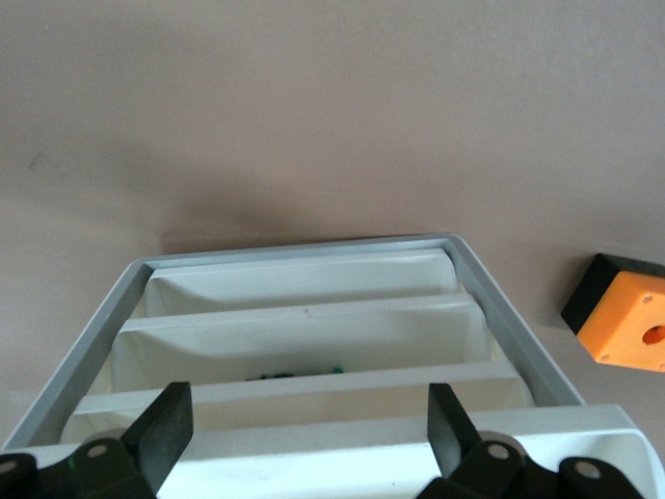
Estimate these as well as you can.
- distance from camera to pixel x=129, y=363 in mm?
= 278
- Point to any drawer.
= x=312, y=452
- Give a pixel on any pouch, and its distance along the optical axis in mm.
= Not in this picture.
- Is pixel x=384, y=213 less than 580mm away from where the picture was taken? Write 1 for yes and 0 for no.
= 1
